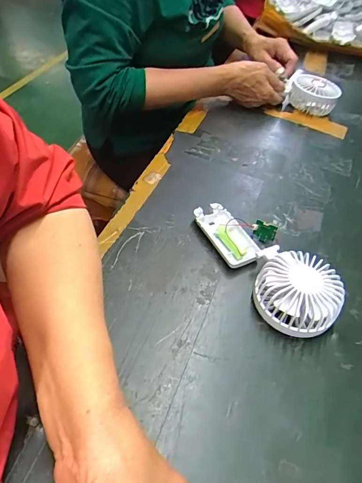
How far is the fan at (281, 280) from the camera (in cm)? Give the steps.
Edge pixels: (193, 213), (345, 295)
True span ≈ 19.4 cm
Span in pixels = √((345 − 193)² + (295 − 213)²) = 173 px
Focal length ≈ 370 px
Distance = focal length × true span / span in pixels = 370 × 19.4 / 173 = 41.5 cm
